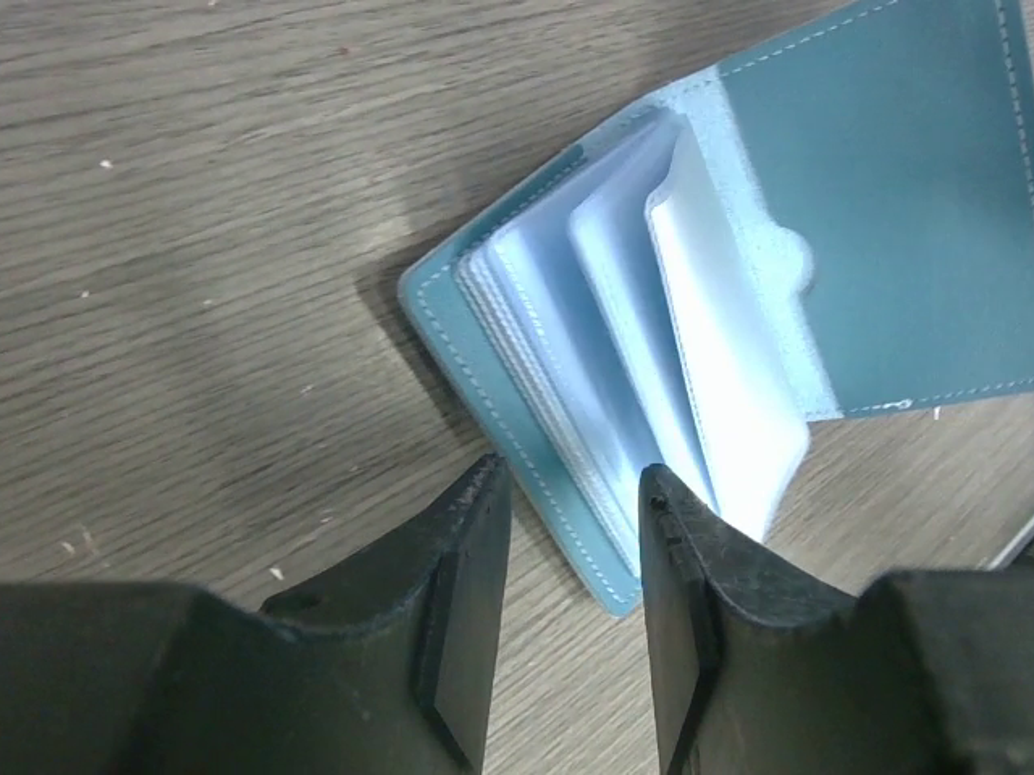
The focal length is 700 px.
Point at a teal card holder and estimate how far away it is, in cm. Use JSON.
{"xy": [837, 176], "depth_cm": 16.4}
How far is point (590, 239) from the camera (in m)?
0.138
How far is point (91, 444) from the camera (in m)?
0.115
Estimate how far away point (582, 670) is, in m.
0.188
